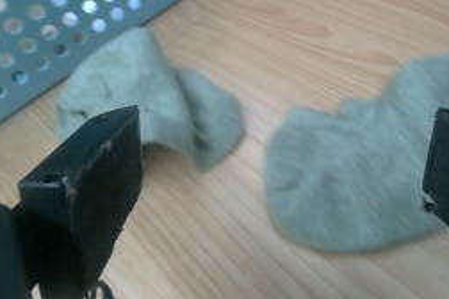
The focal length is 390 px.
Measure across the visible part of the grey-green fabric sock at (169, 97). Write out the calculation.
Physical size ≈ 9.7 cm
Edge pixels: (70, 77), (240, 112)
Apparent size = √((240 - 70)² + (112 - 77)²) = 174 px
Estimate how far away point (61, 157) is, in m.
0.072
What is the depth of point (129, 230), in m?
0.192
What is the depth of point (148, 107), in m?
0.189
